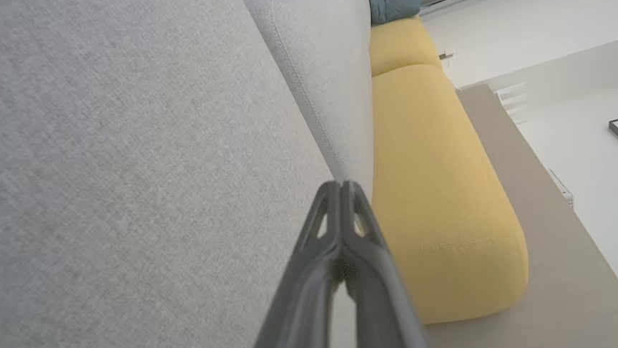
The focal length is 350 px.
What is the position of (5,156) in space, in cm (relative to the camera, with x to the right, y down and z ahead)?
(-11.3, -0.7, 13.5)

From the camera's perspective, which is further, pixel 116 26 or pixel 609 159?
pixel 609 159

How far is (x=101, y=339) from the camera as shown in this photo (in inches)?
6.05

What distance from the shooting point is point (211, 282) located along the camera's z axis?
21.4cm

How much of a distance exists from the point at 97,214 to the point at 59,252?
0.072ft

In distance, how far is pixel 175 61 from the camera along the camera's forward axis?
232 millimetres

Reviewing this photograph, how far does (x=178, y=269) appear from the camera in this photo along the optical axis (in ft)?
0.639

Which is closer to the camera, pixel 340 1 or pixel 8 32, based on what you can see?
pixel 8 32

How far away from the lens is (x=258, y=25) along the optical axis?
56.3 centimetres

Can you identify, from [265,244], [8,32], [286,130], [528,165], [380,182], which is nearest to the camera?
[8,32]

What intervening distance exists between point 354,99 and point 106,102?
68.6cm

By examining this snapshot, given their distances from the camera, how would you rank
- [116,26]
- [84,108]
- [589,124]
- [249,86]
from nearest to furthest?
[84,108] < [116,26] < [249,86] < [589,124]

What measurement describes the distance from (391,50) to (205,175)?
1.773m

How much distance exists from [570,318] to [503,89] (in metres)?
1.353

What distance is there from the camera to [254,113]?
0.315 meters

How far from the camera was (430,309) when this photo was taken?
87.3cm

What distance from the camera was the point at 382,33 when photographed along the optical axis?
209.5cm

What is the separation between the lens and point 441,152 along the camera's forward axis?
0.994 m

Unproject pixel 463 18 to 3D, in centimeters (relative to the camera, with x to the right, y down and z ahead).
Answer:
(125.4, -126.5, 269.8)

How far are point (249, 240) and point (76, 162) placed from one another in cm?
12.6

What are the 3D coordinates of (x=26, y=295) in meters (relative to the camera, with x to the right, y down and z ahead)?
(-0.103, 0.044, 0.133)

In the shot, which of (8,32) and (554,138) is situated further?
(554,138)

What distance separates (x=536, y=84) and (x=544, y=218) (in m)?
1.090
